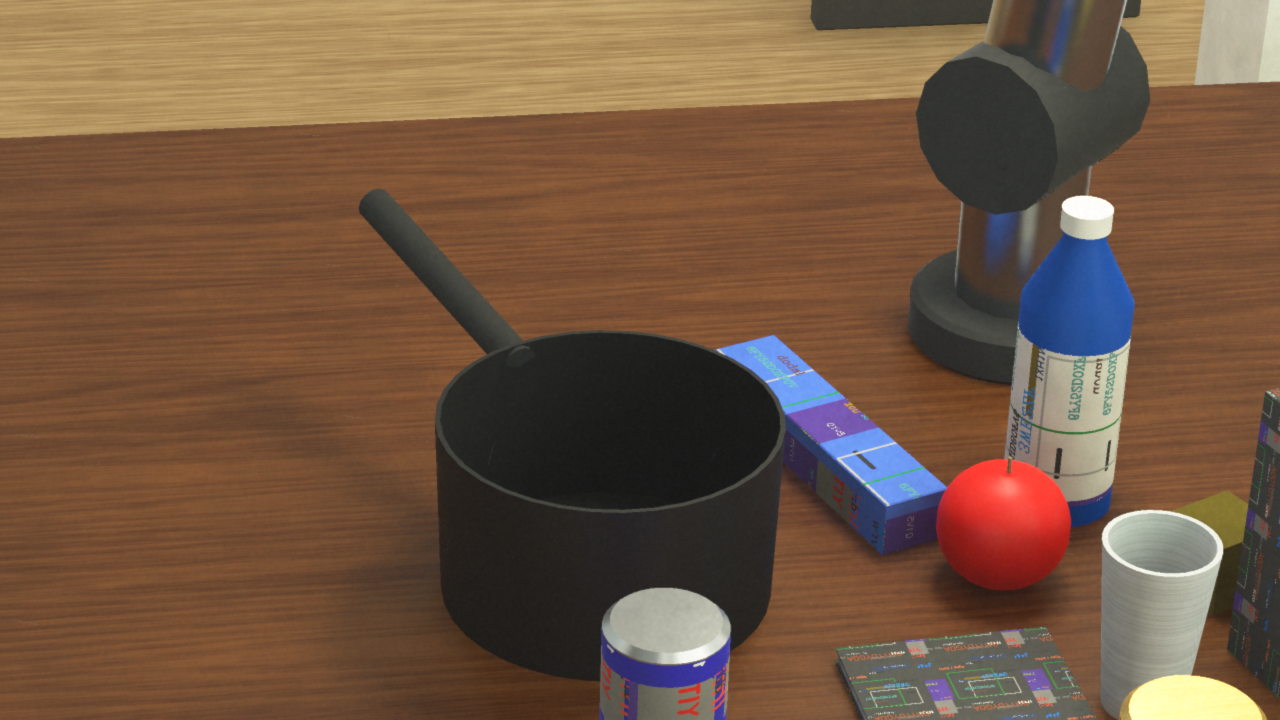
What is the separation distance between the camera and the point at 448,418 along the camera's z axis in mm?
1826

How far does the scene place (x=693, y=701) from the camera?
5.261 feet

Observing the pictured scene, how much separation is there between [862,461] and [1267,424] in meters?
0.279

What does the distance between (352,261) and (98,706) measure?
529 millimetres

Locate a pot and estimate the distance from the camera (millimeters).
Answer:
[591,454], 1922 millimeters

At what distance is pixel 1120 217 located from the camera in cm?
228.0

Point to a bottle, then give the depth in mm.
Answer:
[1073,362], 1865 mm

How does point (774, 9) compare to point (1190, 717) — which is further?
point (774, 9)

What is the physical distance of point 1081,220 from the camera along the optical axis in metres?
1.839

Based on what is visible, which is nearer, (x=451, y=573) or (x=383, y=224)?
(x=451, y=573)

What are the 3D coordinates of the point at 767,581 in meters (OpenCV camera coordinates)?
(0.073, 0.128, 1.820)

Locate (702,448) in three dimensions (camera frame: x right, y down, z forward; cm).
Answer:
(3.8, 5.3, 189.9)

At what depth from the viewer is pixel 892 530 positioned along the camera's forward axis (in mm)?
1885

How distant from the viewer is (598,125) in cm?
238.7

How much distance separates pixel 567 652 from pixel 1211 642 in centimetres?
37.5

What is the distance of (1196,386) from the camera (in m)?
2.074

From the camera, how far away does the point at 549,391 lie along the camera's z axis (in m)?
1.893

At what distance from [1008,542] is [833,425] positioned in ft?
0.567

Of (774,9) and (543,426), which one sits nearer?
(543,426)
